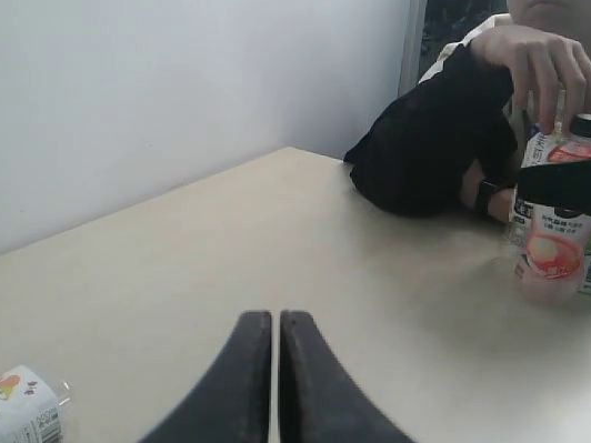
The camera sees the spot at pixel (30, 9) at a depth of 61 centimeters.
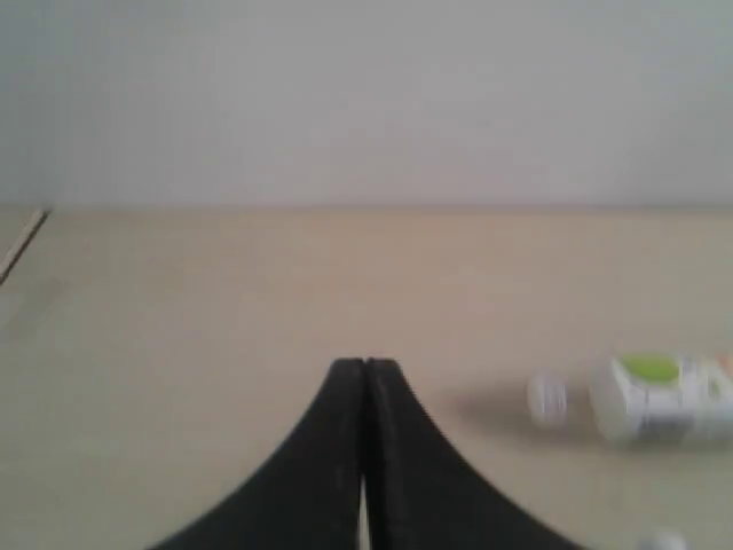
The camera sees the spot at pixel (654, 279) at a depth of 60 centimeters.
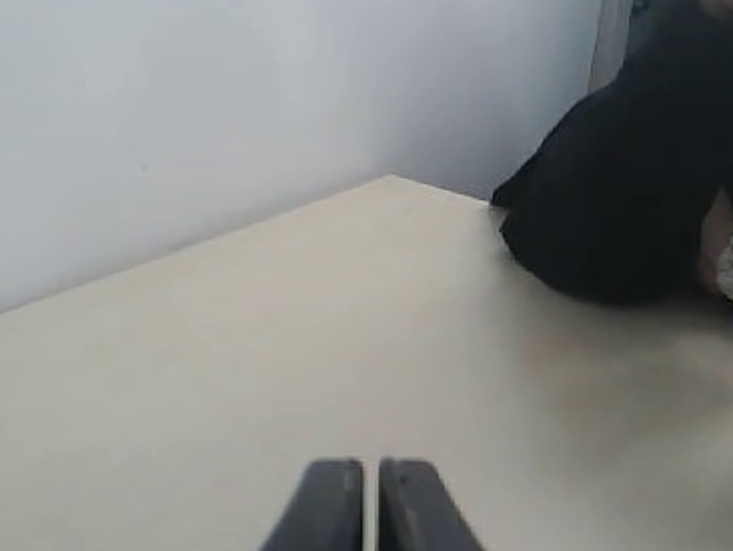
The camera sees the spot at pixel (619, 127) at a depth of 70 centimeters.
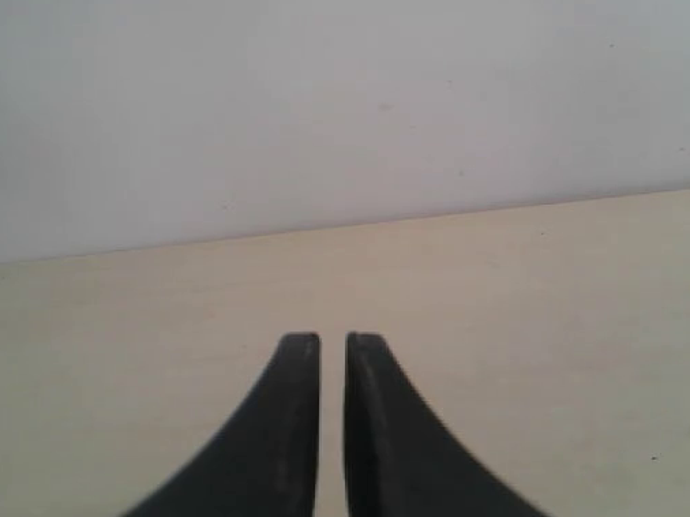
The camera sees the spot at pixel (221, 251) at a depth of 67 centimeters.
